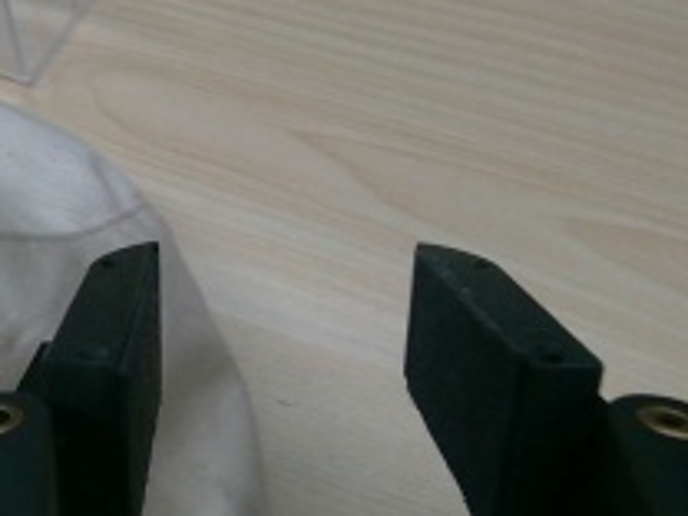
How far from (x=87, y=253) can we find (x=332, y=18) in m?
0.157

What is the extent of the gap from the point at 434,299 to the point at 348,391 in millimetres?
93

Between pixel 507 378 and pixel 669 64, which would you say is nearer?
pixel 507 378

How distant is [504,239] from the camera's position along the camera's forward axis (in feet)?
0.712

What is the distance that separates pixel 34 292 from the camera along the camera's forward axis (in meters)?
0.101

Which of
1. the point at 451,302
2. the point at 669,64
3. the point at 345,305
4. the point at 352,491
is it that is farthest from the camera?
the point at 669,64

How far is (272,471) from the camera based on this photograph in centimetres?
16.9

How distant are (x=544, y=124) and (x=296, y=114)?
0.262 ft

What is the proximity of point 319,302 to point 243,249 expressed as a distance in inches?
1.03

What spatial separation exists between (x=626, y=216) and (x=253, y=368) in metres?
0.123

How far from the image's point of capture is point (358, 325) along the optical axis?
19.4 centimetres

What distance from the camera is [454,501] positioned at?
174 millimetres

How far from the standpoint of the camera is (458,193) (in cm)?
22.3

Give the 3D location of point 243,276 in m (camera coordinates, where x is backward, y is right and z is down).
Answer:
(-0.196, -0.028, 0.005)

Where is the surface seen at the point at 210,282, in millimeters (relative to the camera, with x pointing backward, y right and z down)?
(-193, -37, 7)

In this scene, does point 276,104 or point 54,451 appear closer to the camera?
point 54,451

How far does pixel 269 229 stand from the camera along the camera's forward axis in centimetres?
20.4

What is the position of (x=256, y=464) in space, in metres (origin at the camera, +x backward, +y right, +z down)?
(-0.163, -0.020, 0.047)

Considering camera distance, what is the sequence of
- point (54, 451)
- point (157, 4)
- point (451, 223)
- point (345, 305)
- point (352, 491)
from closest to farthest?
point (54, 451), point (352, 491), point (345, 305), point (451, 223), point (157, 4)

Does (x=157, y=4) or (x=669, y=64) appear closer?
(x=157, y=4)

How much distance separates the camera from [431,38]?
257 mm

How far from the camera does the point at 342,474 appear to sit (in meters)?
0.172

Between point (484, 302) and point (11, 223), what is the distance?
0.263 feet
